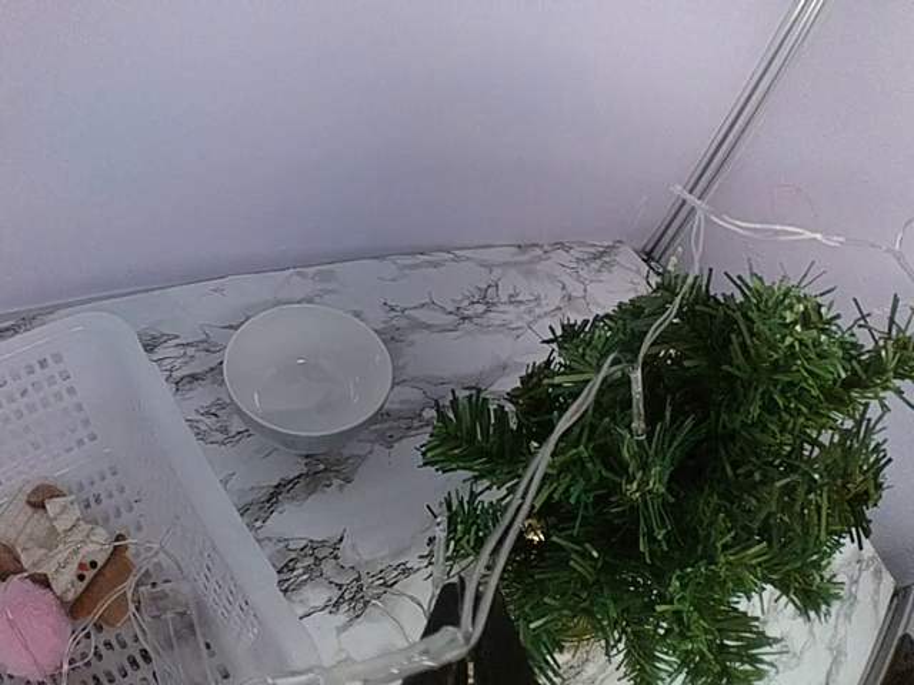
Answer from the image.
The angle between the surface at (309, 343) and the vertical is 38 degrees.
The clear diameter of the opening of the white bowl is 11 cm.
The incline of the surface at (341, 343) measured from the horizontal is 54 degrees.
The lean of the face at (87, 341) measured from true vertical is 27 degrees.
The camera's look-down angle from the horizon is 43 degrees.
